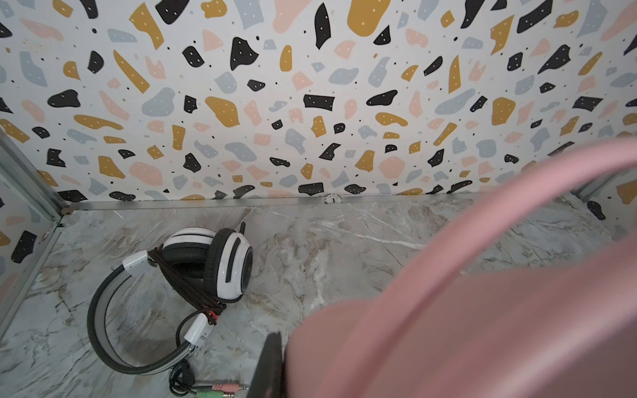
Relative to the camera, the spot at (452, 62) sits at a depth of 43.5 cm.
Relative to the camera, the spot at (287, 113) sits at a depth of 44.7 cm.
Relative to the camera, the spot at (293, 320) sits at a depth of 40.3 cm.
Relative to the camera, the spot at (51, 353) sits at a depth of 32.6 cm.
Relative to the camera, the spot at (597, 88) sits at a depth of 51.3 cm.
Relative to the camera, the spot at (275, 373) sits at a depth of 7.4 cm.
